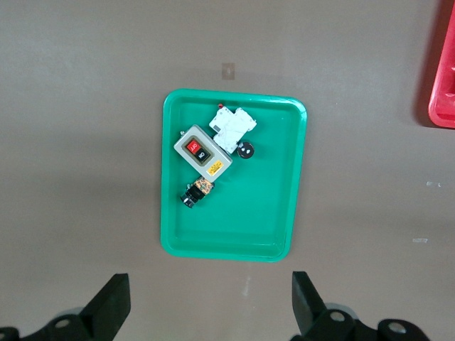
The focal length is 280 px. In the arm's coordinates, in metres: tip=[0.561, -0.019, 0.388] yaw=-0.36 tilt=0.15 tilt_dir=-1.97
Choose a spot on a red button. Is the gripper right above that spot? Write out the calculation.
Red button: at (193, 145)
Spot straight below the gripper: (224, 162)
Offset right in the picture ≈ -0.053 m
Offset up in the picture ≈ 0.031 m
Picture right, in the arm's axes = (cos(yaw), sin(yaw)) = (cos(-0.36), sin(-0.36)) = (0.936, -0.352)
Picture up, in the arm's axes = (-sin(yaw), cos(yaw)) = (0.352, 0.936)
Move = offset right × picture right + offset up × picture up = -0.053 × (0.936, -0.352) + 0.031 × (0.352, 0.936) = (-0.039, 0.048) m
Goal = tip + move = (0.561, -0.019) + (-0.039, 0.048) = (0.522, 0.029) m
Length of the move = √((-0.039)² + 0.048²) = 0.062 m
Lined up (within 0.02 m)? 0.062 ≥ 0.02, so no
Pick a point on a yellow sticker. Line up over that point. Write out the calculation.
Yellow sticker: at (215, 167)
Spot straight below the gripper: (224, 162)
Offset right in the picture ≈ -0.016 m
Offset up in the picture ≈ -0.008 m
Picture right, in the arm's axes = (cos(yaw), sin(yaw)) = (cos(-0.36), sin(-0.36)) = (0.936, -0.352)
Picture up, in the arm's axes = (-sin(yaw), cos(yaw)) = (0.352, 0.936)
Move = offset right × picture right + offset up × picture up = -0.016 × (0.936, -0.352) + (-0.008) × (0.352, 0.936) = (-0.018, -0.002) m
Goal = tip + move = (0.561, -0.019) + (-0.018, -0.002) = (0.543, -0.021) m
Length of the move = √((-0.018)² + (-0.002)²) = 0.018 m
Lined up before moving (within 0.02 m)? 0.018 < 0.02, so yes
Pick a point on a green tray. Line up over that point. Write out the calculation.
Green tray: at (242, 222)
Spot straight below the gripper: (224, 162)
Offset right in the picture ≈ 0.033 m
Offset up in the picture ≈ -0.138 m
Picture right, in the arm's axes = (cos(yaw), sin(yaw)) = (cos(-0.36), sin(-0.36)) = (0.936, -0.352)
Picture up, in the arm's axes = (-sin(yaw), cos(yaw)) = (0.352, 0.936)
Move = offset right × picture right + offset up × picture up = 0.033 × (0.936, -0.352) + (-0.138) × (0.352, 0.936) = (-0.018, -0.141) m
Goal = tip + move = (0.561, -0.019) + (-0.018, -0.141) = (0.543, -0.160) m
Length of the move = √((-0.018)² + (-0.141)²) = 0.142 m
Lined up before moving (within 0.02 m)? 0.142 ≥ 0.02, so no
